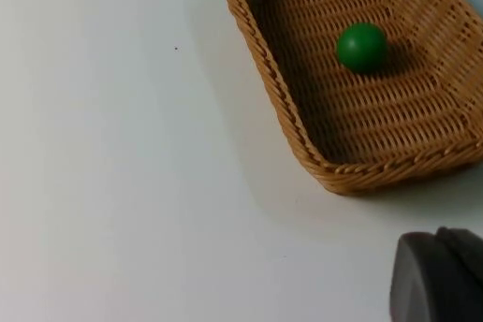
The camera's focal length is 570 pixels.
Q1. To bring the basket at pixel (x=261, y=41) to the ball, is the motion to the right or to the left in the image?
A1. Right

Q2. Is the 2 cm finger gap too small to fit the ball? (Y/N)
A2. Y

